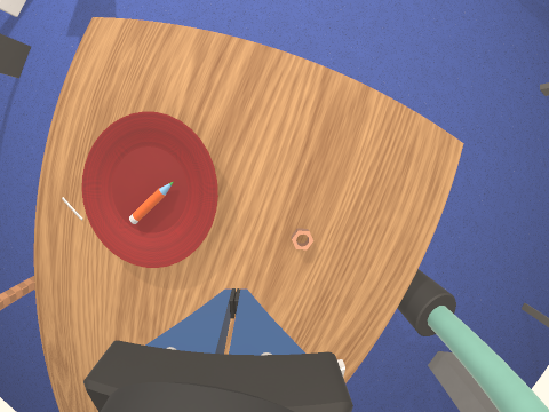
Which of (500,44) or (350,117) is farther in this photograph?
(500,44)

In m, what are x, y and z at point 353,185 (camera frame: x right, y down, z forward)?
(0.108, -0.027, 0.337)

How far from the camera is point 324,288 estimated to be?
0.359 metres

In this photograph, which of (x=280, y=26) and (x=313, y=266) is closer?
(x=313, y=266)

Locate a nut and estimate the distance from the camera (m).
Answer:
(307, 243), 0.338 m

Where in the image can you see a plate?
(136, 175)

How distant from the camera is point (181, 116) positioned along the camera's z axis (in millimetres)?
316

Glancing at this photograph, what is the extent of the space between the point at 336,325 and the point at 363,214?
182 mm

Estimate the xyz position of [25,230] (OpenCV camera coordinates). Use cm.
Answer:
(-154.1, 15.5, 104.7)

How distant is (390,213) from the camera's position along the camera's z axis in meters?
0.344

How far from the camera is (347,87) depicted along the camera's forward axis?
0.315 m

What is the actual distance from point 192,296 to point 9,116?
1.813 meters

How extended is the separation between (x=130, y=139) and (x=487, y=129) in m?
1.586

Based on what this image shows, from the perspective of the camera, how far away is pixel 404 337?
1.197 m

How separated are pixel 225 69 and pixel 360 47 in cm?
95.5

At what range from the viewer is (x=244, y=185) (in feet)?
1.093

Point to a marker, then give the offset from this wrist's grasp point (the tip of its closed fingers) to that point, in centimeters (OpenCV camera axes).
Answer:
(149, 204), offset (-14.6, -5.7, 17.0)

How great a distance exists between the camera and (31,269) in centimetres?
108.8

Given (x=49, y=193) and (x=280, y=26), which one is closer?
(x=49, y=193)

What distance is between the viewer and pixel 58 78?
36.22 inches
